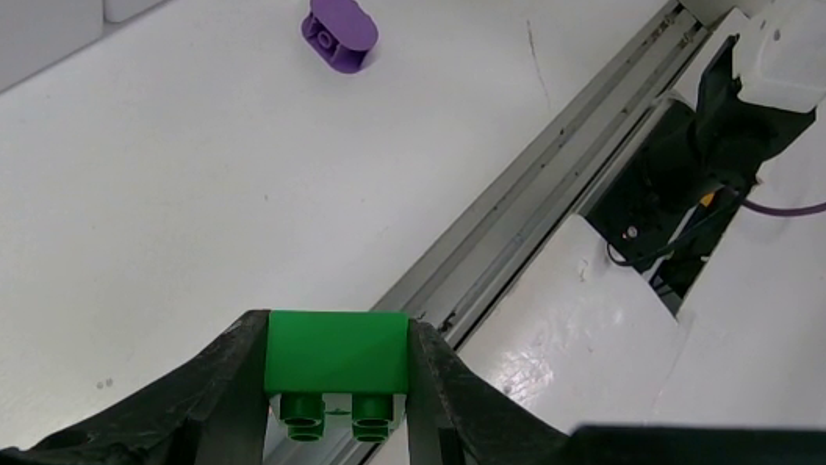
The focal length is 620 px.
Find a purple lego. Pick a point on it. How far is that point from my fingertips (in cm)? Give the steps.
Where the fingertips would meet: pixel (337, 331), depth ≈ 14.9 cm
Purple lego: pixel (340, 30), depth ≈ 47.5 cm
Forward = object depth − fingertip depth = 47.5 − 14.9 = 32.6 cm
Right of the fingertips ≈ -1.2 cm
Down from the fingertips ≈ -19.6 cm
Total distance = √(forward² + right² + down²) = √(32.6² + (-1.2)² + (-19.6)²) = 38.1 cm
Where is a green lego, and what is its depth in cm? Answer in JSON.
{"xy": [337, 365], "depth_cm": 13.6}
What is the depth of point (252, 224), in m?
0.433
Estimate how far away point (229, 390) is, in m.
0.098
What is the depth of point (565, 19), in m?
0.611
